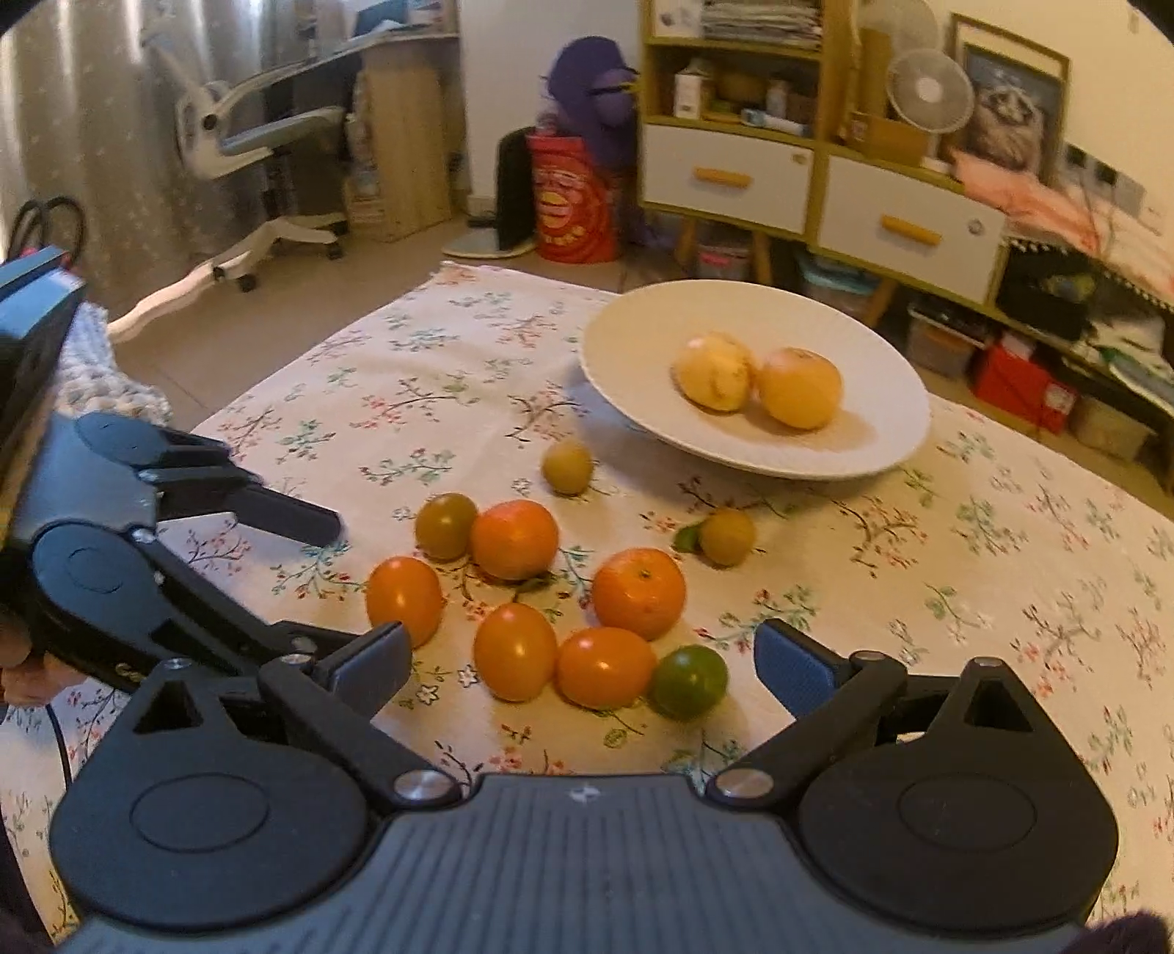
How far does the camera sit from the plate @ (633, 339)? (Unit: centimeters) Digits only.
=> 33.4
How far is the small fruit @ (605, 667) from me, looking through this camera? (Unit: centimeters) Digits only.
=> 18.8
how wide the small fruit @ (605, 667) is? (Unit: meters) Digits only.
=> 0.036
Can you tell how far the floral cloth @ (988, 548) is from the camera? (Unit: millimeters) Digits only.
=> 237
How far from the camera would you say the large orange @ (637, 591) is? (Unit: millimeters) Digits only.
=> 206
